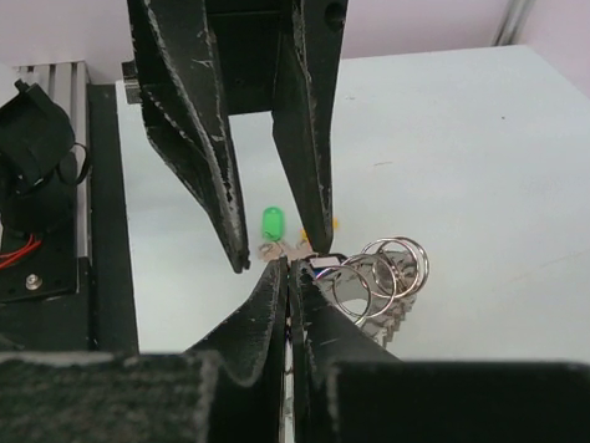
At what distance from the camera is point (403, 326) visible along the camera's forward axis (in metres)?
0.457

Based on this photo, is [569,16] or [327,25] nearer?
[327,25]

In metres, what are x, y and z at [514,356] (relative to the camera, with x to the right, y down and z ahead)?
(0.200, 0.123, 0.443)

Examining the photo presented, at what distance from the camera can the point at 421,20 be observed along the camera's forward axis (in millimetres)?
790

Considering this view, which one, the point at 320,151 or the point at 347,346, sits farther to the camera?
the point at 320,151

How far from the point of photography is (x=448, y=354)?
44.1cm

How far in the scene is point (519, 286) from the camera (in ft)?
1.623

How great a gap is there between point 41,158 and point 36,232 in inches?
3.67

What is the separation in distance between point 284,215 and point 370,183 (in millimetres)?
118

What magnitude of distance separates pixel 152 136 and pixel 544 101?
2.269 feet

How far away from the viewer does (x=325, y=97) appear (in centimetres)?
16.3

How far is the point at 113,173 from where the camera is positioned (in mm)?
569

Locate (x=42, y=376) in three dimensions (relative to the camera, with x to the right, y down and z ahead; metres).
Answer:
(-0.018, 0.011, 0.034)

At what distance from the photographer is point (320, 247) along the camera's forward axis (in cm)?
18.0

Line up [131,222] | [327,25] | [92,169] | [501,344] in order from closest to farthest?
1. [327,25]
2. [501,344]
3. [131,222]
4. [92,169]

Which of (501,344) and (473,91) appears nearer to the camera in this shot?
(501,344)

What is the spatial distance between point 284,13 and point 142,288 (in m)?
0.359

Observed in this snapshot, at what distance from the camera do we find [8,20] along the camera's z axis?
63.0 cm

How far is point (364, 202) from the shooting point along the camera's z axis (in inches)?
22.13

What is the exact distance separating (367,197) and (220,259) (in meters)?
0.187

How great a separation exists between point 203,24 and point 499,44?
2.792ft

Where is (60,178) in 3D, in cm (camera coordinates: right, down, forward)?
(-23.0, -4.2, 47.4)

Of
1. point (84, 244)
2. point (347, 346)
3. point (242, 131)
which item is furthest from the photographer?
point (242, 131)
